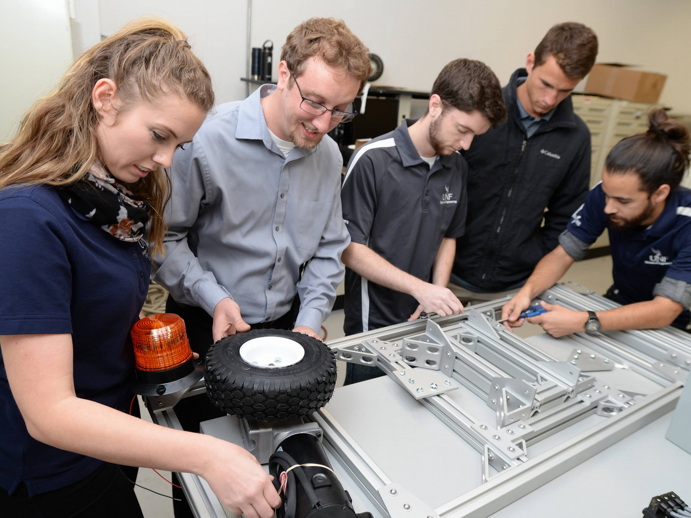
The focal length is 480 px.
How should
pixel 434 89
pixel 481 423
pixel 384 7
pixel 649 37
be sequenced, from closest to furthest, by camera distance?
pixel 481 423 < pixel 434 89 < pixel 384 7 < pixel 649 37

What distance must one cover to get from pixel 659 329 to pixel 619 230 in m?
0.37

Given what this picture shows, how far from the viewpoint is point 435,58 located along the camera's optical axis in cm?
387

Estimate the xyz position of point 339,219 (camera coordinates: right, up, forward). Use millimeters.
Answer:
(-18, 119, 1440)

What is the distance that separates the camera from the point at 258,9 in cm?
307

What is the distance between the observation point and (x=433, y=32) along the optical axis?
149 inches

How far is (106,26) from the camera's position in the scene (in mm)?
2644

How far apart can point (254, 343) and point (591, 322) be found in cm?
112

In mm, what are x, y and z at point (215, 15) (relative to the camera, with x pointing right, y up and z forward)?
(-794, 1485, 2945)

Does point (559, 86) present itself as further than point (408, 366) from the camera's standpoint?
Yes

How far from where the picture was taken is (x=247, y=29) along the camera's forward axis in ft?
10.1

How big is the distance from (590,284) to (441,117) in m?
3.82

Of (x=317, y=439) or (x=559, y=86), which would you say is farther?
(x=559, y=86)

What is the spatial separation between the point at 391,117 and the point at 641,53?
12.5 ft

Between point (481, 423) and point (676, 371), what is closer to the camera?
point (481, 423)

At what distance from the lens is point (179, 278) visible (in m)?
1.20

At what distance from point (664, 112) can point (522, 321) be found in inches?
32.7

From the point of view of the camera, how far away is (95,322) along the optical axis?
0.80 meters

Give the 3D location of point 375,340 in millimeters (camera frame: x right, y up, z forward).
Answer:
(82, -223, 1295)

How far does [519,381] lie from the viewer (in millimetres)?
1063

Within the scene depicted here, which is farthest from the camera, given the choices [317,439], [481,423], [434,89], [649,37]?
[649,37]

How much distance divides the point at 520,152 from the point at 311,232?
1058 millimetres

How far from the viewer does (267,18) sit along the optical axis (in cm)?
312
